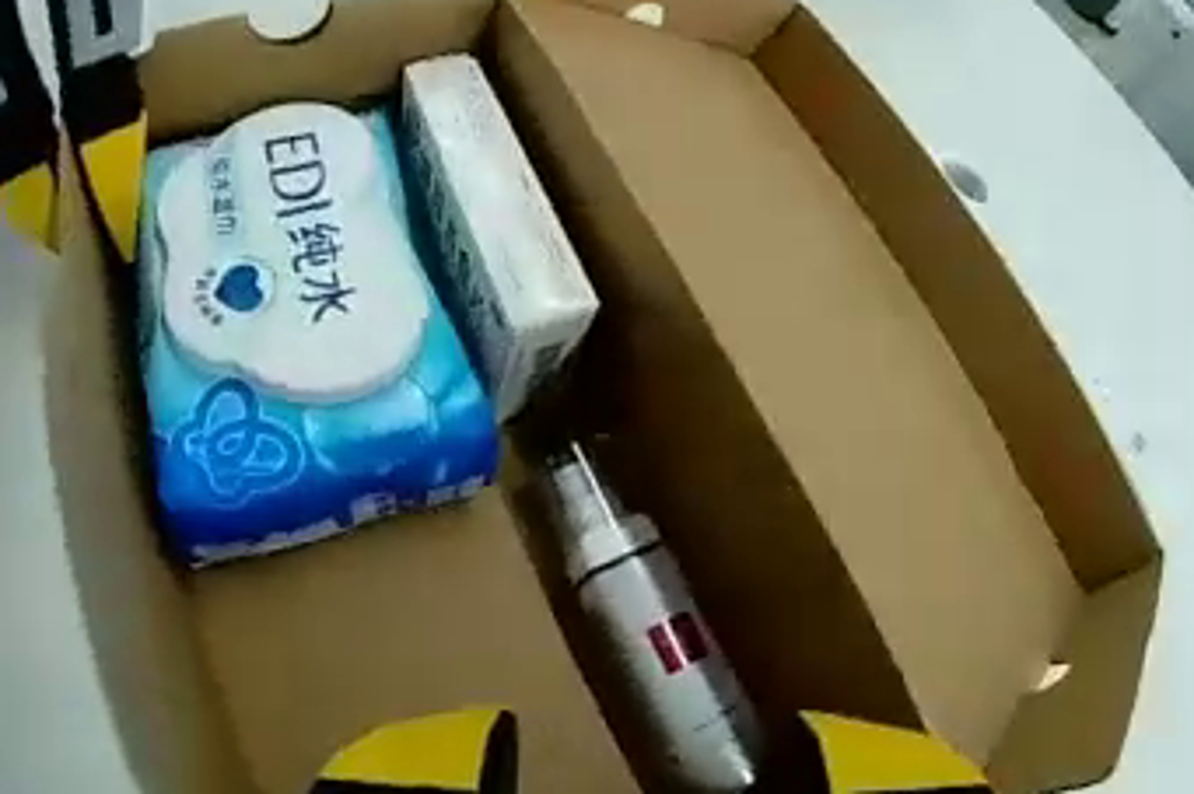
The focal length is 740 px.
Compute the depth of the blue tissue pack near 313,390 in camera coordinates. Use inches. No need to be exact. Roughly 7 inches.
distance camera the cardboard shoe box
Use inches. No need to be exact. 8 inches or so.
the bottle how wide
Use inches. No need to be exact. 1 inch, roughly.
